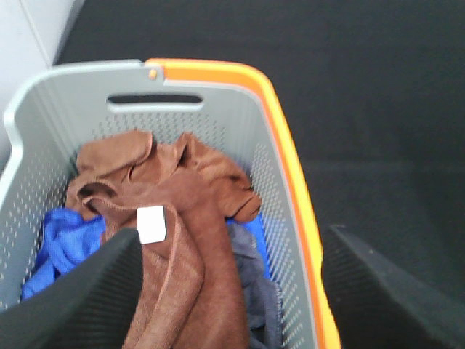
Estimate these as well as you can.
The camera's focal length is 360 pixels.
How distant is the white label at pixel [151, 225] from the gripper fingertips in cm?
24.5

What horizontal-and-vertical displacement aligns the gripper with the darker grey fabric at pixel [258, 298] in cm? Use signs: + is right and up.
[2.9, -18.1]

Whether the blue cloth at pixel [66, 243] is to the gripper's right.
No.

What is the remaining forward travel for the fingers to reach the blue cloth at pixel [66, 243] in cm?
21.5

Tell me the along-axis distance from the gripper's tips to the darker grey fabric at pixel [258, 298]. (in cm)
17.9

